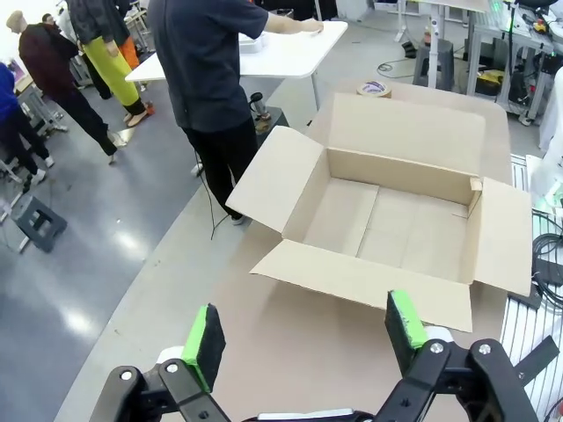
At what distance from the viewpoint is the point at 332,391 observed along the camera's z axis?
0.496 metres

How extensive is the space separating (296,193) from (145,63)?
5.177ft

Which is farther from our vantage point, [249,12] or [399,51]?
[399,51]

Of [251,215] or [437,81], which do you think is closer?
[251,215]

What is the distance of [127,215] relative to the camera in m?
2.172

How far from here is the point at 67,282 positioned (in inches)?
75.73

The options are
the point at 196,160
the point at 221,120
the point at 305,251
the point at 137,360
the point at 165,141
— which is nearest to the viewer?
the point at 305,251

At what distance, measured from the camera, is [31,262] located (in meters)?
2.144

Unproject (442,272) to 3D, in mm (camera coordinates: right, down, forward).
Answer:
(328, 117, 572)

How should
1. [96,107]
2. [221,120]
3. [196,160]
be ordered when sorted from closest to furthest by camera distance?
[221,120], [196,160], [96,107]

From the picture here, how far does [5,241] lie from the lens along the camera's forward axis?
7.864 feet

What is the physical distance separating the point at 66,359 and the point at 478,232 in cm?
220.7

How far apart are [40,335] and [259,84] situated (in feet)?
9.263

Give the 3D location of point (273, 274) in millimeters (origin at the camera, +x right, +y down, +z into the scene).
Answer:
(-9, 89, 467)

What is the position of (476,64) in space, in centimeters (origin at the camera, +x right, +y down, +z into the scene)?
(140.4, -106.9, 178.0)

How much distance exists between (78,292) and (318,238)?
1939 millimetres

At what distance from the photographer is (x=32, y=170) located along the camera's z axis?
2.740 metres

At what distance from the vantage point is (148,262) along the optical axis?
1.875 m

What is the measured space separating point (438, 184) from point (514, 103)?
2.039m

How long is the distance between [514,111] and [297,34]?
1759 mm

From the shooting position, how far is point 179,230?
1968 mm

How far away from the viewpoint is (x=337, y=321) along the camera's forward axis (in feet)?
1.879
